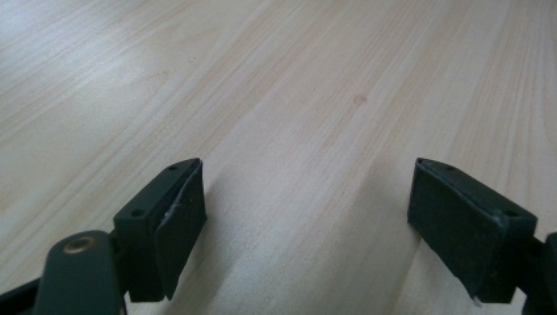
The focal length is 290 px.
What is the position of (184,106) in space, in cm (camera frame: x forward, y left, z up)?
(13.1, 4.3, 2.3)

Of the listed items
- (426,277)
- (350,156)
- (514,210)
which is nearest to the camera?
(514,210)

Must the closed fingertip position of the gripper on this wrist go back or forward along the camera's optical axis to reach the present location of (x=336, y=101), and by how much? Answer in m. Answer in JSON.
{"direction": "forward", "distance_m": 0.019}

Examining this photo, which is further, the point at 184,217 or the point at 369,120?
the point at 369,120

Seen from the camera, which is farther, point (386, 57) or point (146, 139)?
point (386, 57)

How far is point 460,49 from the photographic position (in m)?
0.149

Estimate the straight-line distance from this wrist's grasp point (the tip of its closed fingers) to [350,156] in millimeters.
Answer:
22

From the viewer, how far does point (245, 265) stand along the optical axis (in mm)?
97

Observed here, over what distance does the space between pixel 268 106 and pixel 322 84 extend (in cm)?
2.9

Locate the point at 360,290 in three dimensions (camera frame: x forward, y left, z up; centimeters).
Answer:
(9.3, -2.7, -4.4)

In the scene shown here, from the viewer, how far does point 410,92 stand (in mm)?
135

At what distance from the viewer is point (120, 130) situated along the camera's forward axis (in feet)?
0.408

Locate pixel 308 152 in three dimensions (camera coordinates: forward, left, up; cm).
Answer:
(11.9, -1.2, 0.2)

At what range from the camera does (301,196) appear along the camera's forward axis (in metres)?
0.110

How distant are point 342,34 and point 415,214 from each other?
105 mm

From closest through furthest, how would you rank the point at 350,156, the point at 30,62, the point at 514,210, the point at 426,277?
the point at 514,210
the point at 426,277
the point at 350,156
the point at 30,62

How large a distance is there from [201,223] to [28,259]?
61 mm

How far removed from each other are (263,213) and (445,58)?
123mm

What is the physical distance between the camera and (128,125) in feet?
0.412

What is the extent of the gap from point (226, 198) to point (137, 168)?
0.130 feet

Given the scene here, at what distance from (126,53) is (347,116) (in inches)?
4.63

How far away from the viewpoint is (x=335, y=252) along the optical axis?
3.91 inches

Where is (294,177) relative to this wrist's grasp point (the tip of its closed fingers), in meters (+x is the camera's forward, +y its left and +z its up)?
(0.000, 0.003, -0.001)

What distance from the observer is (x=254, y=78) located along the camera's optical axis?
0.457ft

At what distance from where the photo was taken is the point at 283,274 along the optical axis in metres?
0.096

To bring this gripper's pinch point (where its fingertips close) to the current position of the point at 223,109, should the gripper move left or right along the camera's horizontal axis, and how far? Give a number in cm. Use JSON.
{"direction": "left", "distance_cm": 3.5}

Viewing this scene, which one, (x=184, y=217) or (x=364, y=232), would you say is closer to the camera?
(x=184, y=217)
